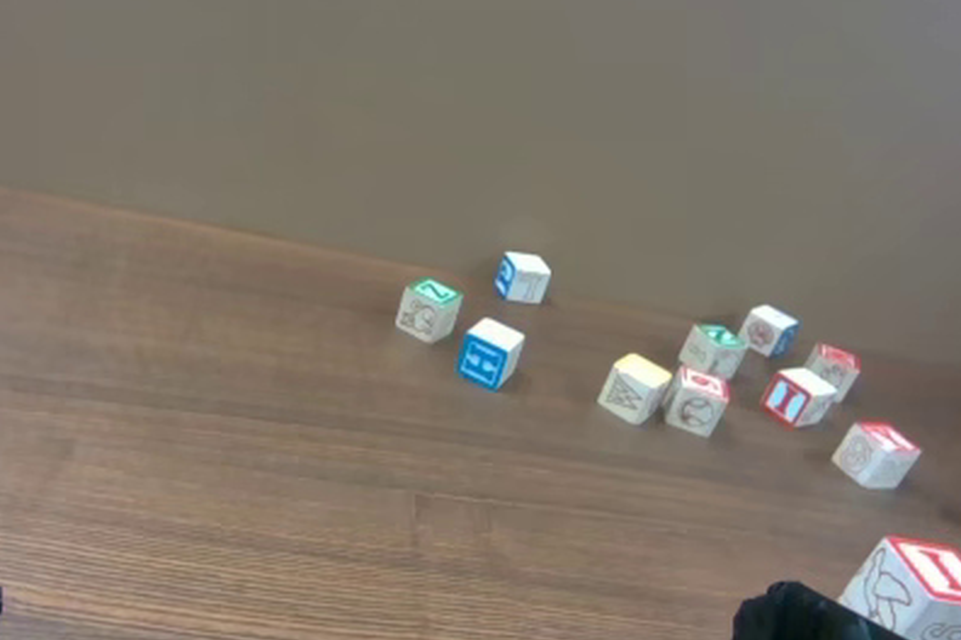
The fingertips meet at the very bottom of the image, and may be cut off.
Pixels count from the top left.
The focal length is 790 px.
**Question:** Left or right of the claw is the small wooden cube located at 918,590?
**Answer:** Right.

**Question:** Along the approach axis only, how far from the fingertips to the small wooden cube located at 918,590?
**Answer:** 5.5 in.

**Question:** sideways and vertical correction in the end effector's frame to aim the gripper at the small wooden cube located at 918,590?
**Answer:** Right by 7.5 in and down by 5.0 in.

